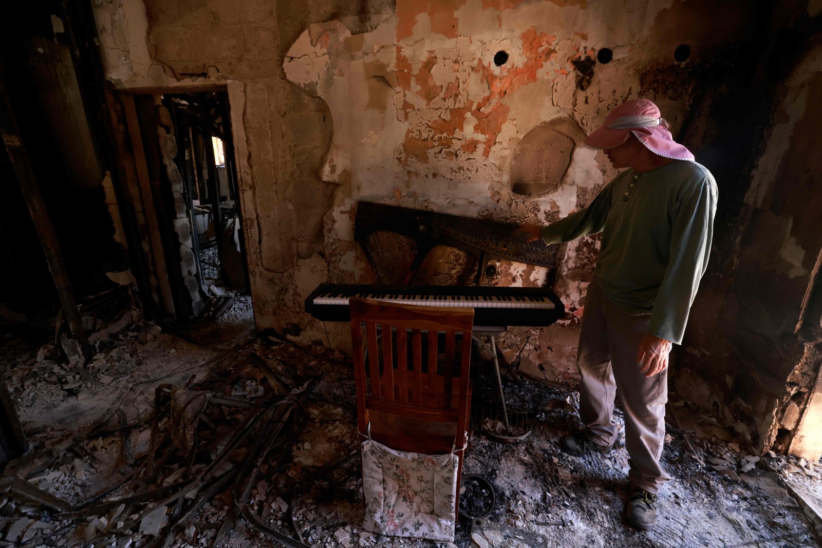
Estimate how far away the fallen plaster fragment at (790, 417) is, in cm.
217.8
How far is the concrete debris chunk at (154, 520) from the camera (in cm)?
183.6
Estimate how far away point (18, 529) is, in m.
1.803
